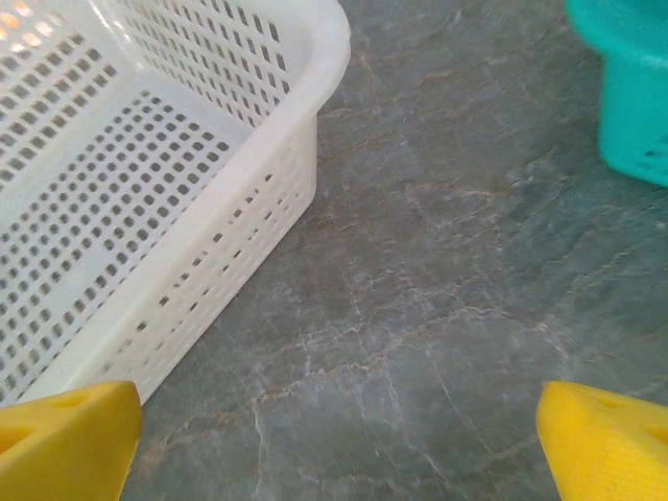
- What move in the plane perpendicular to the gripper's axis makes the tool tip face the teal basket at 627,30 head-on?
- right by 81 millimeters; up by 77 millimeters
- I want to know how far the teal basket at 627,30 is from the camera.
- 113 millimeters
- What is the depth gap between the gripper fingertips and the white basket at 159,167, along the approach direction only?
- 203 millimeters
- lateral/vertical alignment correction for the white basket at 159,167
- left by 122 millimeters; up by 0 millimeters
